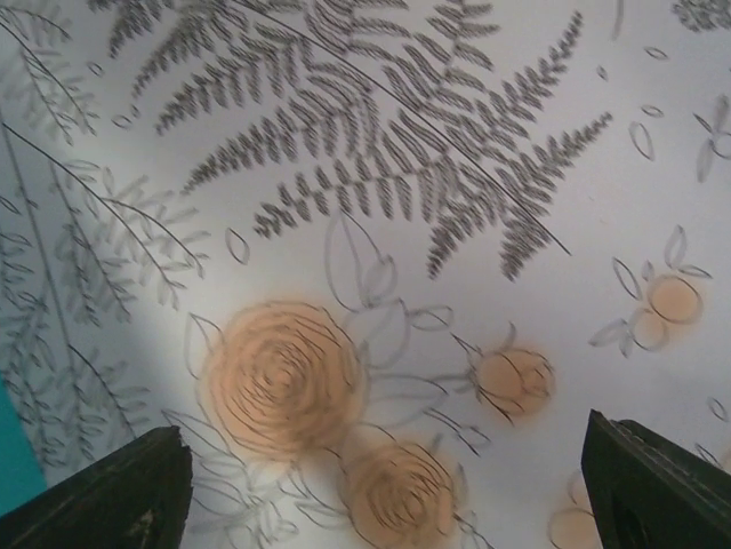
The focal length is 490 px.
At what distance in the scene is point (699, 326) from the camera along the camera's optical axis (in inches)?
4.59

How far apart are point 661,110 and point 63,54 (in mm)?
159

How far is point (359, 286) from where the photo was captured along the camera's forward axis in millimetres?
124

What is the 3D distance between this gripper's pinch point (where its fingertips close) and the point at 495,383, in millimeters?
37

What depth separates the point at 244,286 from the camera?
0.126 m

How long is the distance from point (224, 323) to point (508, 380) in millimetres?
73

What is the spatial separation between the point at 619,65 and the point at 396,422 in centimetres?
10.8

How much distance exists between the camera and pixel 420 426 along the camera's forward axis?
0.120 meters

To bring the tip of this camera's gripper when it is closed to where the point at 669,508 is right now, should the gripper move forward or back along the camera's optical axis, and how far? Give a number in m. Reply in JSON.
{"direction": "back", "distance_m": 0.025}

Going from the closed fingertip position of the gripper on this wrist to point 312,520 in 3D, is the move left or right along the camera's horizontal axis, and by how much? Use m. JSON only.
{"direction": "left", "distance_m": 0.019}

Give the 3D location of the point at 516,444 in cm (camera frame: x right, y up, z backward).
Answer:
(3.7, -4.1, -11.8)

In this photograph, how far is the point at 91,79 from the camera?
134mm

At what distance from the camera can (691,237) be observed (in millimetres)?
119

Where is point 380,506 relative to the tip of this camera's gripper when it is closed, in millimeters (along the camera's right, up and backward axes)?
(-2, -22, -24)

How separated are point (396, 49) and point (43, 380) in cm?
12.5

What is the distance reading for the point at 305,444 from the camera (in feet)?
0.399

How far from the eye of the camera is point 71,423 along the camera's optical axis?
12.7cm

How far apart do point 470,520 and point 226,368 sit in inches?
2.78

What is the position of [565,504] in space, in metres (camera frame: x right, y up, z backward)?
(0.049, -0.056, -0.115)

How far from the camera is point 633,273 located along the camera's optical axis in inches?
4.69

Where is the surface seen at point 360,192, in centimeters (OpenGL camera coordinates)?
(-0.1, 2.1, -12.6)

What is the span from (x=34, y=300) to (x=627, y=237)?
153mm
